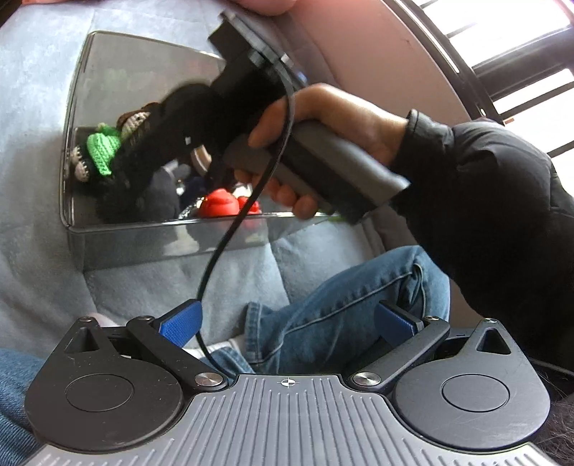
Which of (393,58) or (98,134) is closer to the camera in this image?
(98,134)

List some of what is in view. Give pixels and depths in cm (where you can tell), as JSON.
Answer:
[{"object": "doll", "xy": [104, 151], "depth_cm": 22.9}, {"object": "tin", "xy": [161, 240]}, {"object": "black cable", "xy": [229, 237]}]

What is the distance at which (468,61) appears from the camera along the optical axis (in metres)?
0.439

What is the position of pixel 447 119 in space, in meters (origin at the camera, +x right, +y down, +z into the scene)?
(0.375, -0.275, 0.494)

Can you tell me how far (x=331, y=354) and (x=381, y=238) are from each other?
1.212ft

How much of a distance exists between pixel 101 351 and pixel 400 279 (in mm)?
333

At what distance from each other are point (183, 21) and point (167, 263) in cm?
53.5

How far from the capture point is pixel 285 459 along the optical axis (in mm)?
36

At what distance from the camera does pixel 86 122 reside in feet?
0.800

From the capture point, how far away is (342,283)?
33.8cm

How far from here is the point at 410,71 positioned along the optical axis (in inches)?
20.11

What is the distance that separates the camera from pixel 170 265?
0.911 feet

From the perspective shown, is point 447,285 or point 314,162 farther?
point 447,285

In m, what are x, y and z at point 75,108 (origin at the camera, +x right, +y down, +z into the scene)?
(-0.265, -0.164, 0.231)

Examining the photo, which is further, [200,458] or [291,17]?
[291,17]

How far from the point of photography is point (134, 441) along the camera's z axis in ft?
0.114

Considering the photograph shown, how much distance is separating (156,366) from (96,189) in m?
0.259

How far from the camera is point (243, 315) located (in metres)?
0.323
